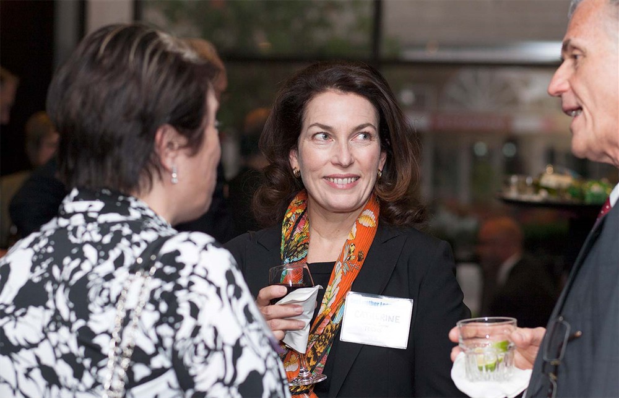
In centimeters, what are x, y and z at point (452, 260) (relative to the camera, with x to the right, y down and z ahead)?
(51, 22, 250)

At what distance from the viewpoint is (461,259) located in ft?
25.8

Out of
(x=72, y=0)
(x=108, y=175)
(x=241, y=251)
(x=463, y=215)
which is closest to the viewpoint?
(x=108, y=175)

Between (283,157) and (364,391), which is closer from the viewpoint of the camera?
(364,391)

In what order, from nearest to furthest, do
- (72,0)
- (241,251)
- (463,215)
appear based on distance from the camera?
(241,251) < (72,0) < (463,215)

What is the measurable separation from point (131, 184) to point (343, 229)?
1377mm

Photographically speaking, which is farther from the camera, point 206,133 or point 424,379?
point 424,379

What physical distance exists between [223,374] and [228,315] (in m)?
0.11

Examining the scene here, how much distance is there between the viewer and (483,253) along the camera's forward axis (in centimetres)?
624

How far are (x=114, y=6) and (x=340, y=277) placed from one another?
531 centimetres

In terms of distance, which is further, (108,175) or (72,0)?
(72,0)

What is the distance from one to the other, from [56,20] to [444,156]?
464cm

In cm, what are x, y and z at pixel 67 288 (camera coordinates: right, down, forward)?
(-46, 17, 132)

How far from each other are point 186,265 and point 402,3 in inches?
254

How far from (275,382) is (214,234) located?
2228 millimetres

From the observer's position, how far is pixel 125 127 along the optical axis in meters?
1.35

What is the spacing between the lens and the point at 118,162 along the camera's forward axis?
137 centimetres

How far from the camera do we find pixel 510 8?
746cm

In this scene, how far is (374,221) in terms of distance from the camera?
2.59 metres

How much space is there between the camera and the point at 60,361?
1.32 m

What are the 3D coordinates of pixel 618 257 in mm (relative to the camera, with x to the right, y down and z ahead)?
(617, 118, 1402)

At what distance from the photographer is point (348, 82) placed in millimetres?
2629

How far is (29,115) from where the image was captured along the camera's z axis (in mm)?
5945
